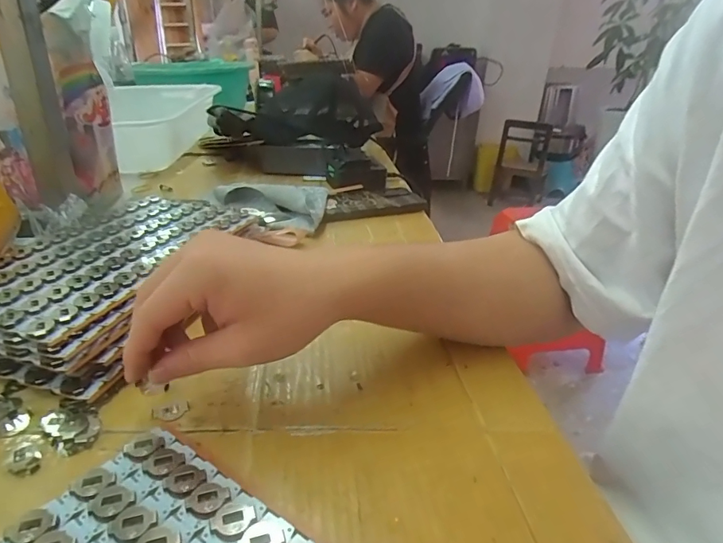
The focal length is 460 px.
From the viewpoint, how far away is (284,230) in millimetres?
514

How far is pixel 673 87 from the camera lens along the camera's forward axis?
254 millimetres

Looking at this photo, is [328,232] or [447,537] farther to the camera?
[328,232]

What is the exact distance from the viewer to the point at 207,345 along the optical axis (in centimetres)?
24.7

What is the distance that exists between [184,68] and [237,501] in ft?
3.987

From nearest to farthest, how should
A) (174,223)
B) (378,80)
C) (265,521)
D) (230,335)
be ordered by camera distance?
(265,521) < (230,335) < (174,223) < (378,80)

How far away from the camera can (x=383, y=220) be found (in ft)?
1.896

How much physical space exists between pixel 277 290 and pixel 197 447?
104mm

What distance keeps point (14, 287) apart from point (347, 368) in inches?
10.30

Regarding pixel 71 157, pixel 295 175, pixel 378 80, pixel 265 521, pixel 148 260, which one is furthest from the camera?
pixel 378 80

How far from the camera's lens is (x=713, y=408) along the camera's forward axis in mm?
246

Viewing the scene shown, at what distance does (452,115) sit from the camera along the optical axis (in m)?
2.491

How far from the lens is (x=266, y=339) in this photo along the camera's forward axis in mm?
245

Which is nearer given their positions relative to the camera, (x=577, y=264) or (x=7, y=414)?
(x=7, y=414)

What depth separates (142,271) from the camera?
348 millimetres

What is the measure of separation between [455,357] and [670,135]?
0.184 m

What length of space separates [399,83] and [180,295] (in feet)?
6.623

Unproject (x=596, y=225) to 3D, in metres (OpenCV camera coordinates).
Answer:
(0.150, -0.030, 0.311)

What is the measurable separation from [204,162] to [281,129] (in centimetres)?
19.2

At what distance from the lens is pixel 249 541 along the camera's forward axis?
0.663ft

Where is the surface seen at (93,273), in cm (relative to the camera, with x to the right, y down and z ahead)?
(-21.4, 0.2, 34.5)

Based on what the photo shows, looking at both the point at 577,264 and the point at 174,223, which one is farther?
the point at 174,223

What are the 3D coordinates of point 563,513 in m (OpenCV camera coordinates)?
(0.099, 0.120, 0.238)
